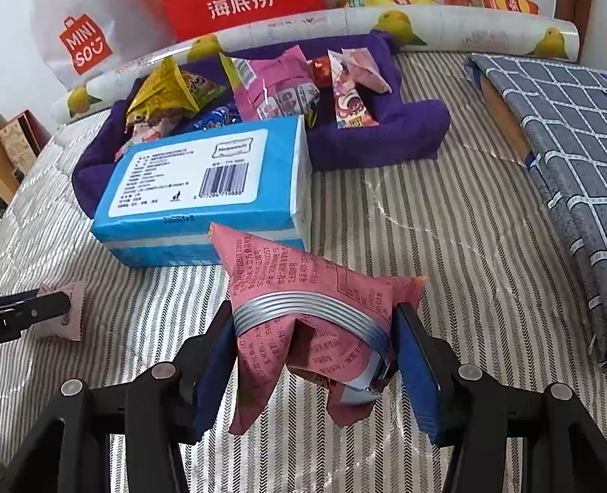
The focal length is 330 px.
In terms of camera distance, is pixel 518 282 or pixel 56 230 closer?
pixel 518 282

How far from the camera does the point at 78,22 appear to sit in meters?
0.32

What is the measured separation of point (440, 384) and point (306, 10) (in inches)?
18.09

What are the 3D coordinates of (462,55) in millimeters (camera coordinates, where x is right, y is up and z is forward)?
(215, 257, 348)

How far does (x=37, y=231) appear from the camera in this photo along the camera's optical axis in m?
0.30

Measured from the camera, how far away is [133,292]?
232 mm

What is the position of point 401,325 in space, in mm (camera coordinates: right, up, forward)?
(32, -26, 101)

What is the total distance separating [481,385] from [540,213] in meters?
0.20

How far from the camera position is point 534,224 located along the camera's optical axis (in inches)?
7.90

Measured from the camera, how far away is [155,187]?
0.20 meters

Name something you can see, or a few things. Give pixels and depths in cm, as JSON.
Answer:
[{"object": "blue tissue pack", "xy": [215, 183], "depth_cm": 19.2}, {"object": "white Miniso bag", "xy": [77, 25], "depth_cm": 31.9}, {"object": "dark pink snack packet", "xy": [305, 289], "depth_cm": 9.5}, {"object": "pale packet", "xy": [69, 315], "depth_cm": 21.3}, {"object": "fruit-print roll", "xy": [416, 25], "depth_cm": 31.8}]

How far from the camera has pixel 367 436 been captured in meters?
0.15

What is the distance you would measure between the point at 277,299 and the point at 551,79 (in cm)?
37.7

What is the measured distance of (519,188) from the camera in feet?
0.72

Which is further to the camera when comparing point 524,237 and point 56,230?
point 56,230

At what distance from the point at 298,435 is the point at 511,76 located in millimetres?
355

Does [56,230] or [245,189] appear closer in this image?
[245,189]

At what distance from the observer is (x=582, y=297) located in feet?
0.53
